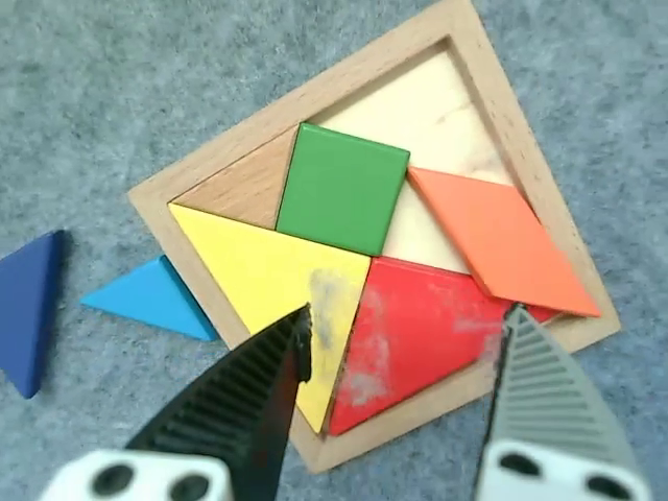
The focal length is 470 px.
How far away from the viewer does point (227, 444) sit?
0.269 feet

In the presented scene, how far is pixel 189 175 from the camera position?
0.496 ft

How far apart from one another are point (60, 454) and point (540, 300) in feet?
0.62

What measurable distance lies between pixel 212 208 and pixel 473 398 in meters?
0.11

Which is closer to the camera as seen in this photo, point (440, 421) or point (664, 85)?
point (664, 85)

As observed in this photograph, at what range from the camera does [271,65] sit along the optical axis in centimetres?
15.1

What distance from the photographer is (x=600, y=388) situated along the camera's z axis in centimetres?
17.1

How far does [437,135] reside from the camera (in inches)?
5.97

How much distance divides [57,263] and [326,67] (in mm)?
115

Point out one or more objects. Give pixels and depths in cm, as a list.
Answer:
- orange parallelogram (501, 245): 15.1 cm
- dark blue triangle (27, 307): 16.4 cm
- green square (342, 188): 14.8 cm
- light blue triangle (158, 299): 16.1 cm
- square wooden tray (481, 63): 14.0 cm
- yellow triangle (265, 277): 15.7 cm

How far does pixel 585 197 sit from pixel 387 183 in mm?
67

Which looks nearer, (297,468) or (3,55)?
(3,55)

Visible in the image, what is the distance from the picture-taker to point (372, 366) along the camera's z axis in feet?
0.53

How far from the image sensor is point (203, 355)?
0.576 feet

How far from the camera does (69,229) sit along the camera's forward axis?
0.547 feet

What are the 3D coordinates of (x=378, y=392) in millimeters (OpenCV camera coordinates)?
(16, 49, 164)

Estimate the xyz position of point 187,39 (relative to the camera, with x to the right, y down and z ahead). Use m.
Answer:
(-0.046, -0.067, 0.150)
